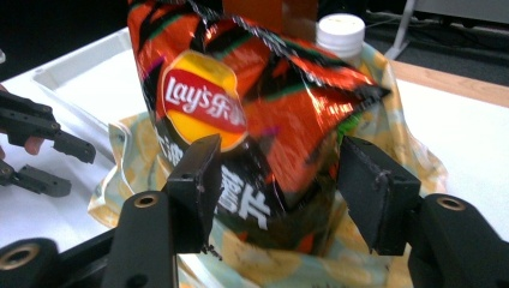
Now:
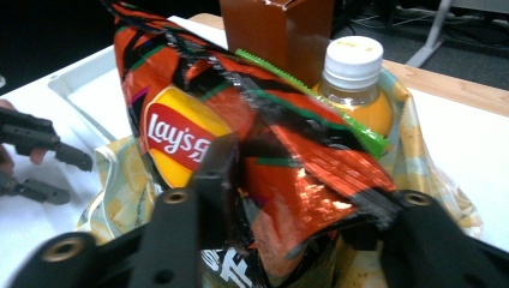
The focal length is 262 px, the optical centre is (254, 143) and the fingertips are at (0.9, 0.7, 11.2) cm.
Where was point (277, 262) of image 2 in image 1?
[294, 176]
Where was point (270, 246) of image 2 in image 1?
[285, 168]
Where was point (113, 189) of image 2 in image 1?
[128, 158]
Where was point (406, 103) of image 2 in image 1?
[385, 69]
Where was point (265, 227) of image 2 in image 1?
[280, 152]
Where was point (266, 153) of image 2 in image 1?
[277, 88]
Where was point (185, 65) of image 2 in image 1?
[204, 28]
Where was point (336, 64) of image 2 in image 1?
[327, 35]
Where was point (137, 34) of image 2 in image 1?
[153, 8]
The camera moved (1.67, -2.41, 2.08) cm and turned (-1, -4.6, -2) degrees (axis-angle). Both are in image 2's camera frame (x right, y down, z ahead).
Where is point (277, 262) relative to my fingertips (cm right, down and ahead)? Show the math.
Match in image 1: (294, 176)
Lens distortion: small
With the camera's turn undone = (294, 176) rotated by (1, 4.6, 2) degrees = (315, 174)
Parallax in y = 174 - 262 = -88 px
Pixels from centre = 174 - 143 = 31 px
Depth = (focal length * move down - pixels from centre * move ahead) / parallax = (262 * (-2.41) - 31 * 2.08) / (-88) = (-631.42 - 64.48) / (-88) = -695.9 / (-88) = 7.9 cm
Right of the camera = (x - centre x) * depth / focal length = (277 - 254) * 7.9 / 262 = 0.7 cm
Down from the camera = (y - centre y) * depth / focal length = (262 - 143) * 7.9 / 262 = 3.6 cm
From the fingertips = (right, down, depth) - fingertips = (0.7, 3.6, 7.9) - (0.9, 0.7, 11.2) = (-0.2, 2.9, -3.3) cm
Would closing now pinch that exact spot? maybe
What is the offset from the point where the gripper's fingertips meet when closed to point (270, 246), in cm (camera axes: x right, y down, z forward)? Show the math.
Match in image 1: (285, 168)
Lens distortion: small
With the camera's turn undone = (285, 168) rotated by (1, 4.6, 2) degrees = (306, 165)
Parallax in y = 165 - 246 = -81 px
Pixels from centre = 165 - 143 = 22 px
Depth = (focal length * move down - pixels from centre * move ahead) / parallax = (262 * (-2.41) - 22 * 2.08) / (-81) = (-631.42 - 45.76) / (-81) = -677.18 / (-81) = 8.4 cm
Right of the camera = (x - centre x) * depth / focal length = (270 - 254) * 8.4 / 262 = 0.5 cm
Down from the camera = (y - centre y) * depth / focal length = (246 - 143) * 8.4 / 262 = 3.3 cm
From the fingertips = (right, down, depth) - fingertips = (0.5, 3.3, 8.4) - (0.9, 0.7, 11.2) = (-0.4, 2.6, -2.8) cm
Would closing now pinch that exact spot? maybe
